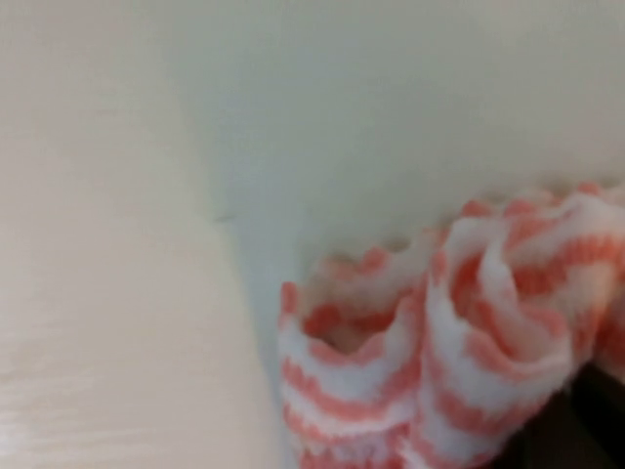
Q: How much distance separates the camera from the spot at (515,47)? Measure in cm. Roughly is fine.
A: 13
Q: How far back from the lens is the spot at (21,225)? Measure in cm. Roughly is fine.
A: 13
Q: the depth at the spot at (92,155)? Measure in cm. Roughly is fine.
A: 13
Q: Given 7.6 centimetres, is the spot at (79,375) nearer the camera than that? (Y/N)
A: N
Q: Please tell me the depth of the spot at (211,222) as seen from the camera. Measure in cm. Roughly is fine.
A: 13
